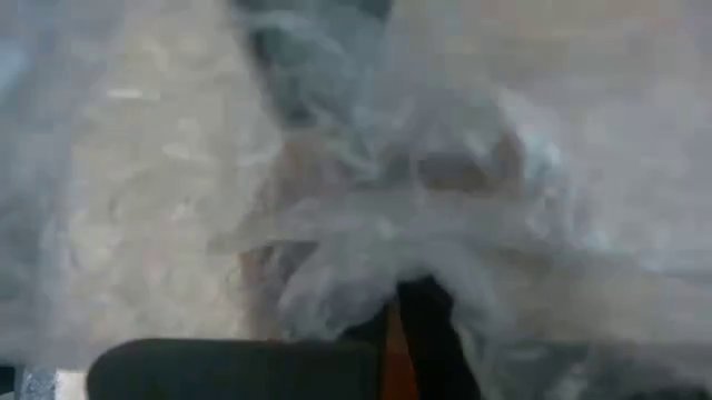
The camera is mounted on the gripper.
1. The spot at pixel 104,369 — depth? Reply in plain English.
The spot at pixel 104,369 has a depth from the camera of 3.5 centimetres.
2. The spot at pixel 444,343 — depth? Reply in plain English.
The spot at pixel 444,343 has a depth from the camera of 6.7 centimetres.
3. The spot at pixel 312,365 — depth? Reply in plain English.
The spot at pixel 312,365 has a depth from the camera of 3.5 centimetres.
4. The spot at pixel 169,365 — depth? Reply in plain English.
The spot at pixel 169,365 has a depth from the camera of 3.5 centimetres.
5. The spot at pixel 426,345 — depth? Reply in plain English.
The spot at pixel 426,345 has a depth from the camera of 7.7 centimetres.
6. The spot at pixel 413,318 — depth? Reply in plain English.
The spot at pixel 413,318 has a depth from the camera of 8.6 centimetres.
